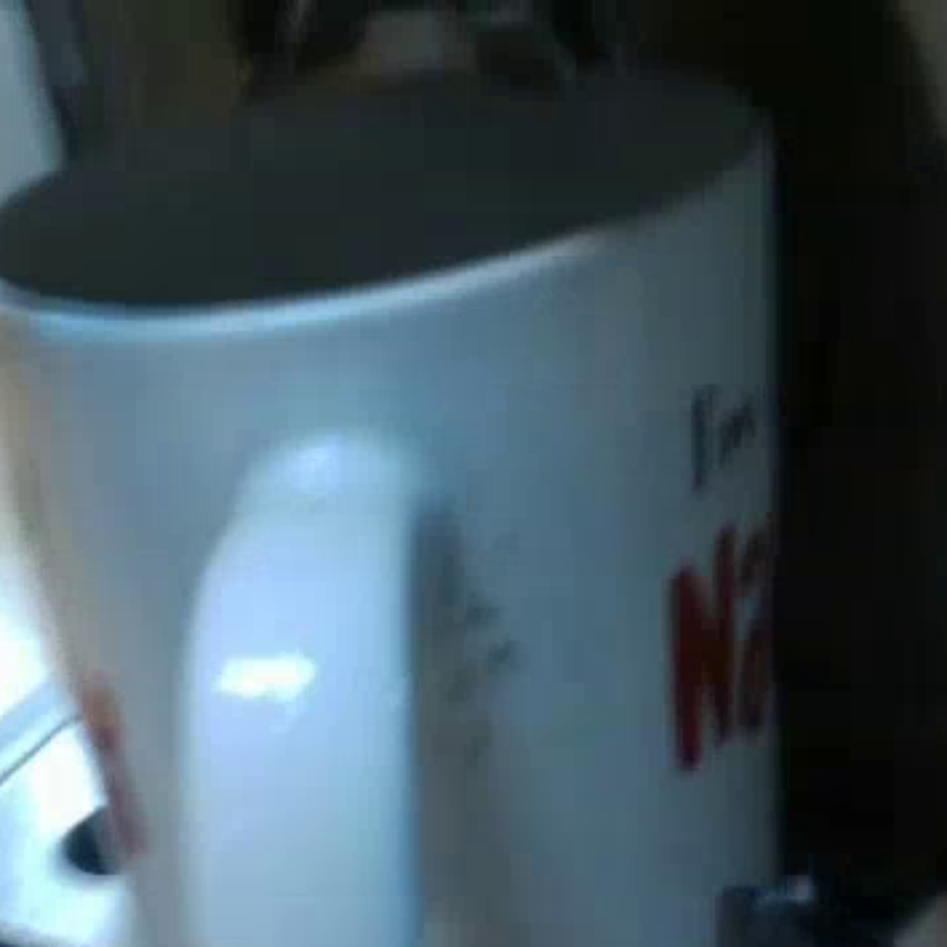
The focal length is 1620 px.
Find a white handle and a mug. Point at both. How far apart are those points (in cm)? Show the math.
White handle: pixel (305, 908), depth ≈ 11.4 cm
Mug: pixel (382, 380), depth ≈ 13.2 cm
Offset across the image ≈ 4.1 cm
Depth offset = 13.2 − 11.4 = 1.8 cm
Total distance = √(offset across the image² + depth offset²) = √(4.1² + 1.8²) = 4.5 cm
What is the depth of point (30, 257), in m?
0.164
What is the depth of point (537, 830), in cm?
15.7
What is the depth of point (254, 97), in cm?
22.4
